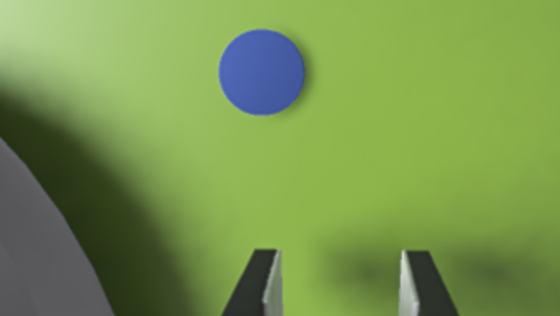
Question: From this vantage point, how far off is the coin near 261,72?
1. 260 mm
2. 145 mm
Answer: 2

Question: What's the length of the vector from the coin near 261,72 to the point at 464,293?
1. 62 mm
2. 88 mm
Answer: 2

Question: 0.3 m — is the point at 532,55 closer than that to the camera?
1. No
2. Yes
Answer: 2

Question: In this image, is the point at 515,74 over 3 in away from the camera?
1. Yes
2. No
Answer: 1

